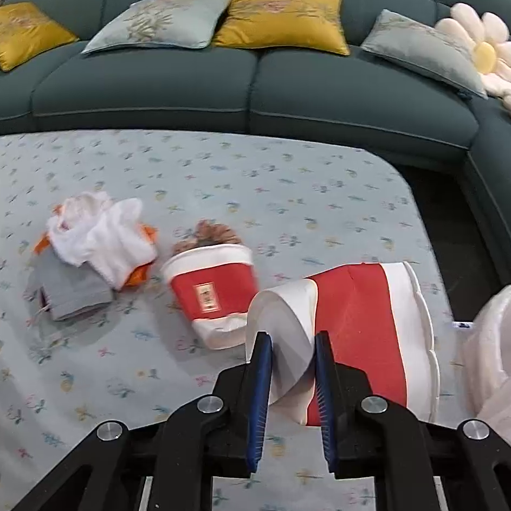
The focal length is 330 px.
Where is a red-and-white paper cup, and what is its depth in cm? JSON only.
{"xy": [213, 282], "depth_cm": 29.0}
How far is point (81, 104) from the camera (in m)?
0.741
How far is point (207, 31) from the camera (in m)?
0.840
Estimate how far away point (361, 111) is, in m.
0.840
